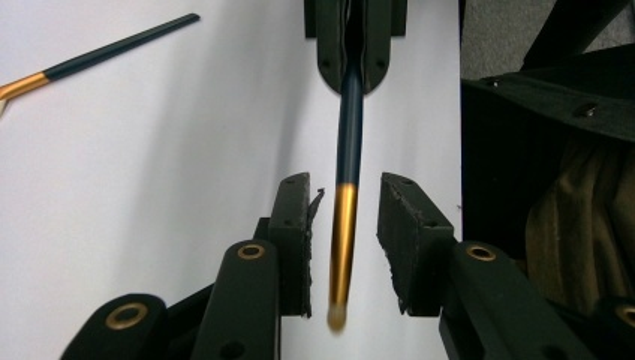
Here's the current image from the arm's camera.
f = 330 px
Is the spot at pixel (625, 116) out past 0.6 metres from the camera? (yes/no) no
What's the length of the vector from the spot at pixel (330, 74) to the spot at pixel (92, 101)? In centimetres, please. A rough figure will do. approximately 19 centimetres
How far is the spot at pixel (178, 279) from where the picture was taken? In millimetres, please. approximately 185 millimetres
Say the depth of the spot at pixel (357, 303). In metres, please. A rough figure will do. approximately 0.18 metres
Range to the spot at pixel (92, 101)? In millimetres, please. approximately 216 millimetres
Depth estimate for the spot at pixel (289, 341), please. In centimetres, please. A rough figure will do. approximately 18 centimetres
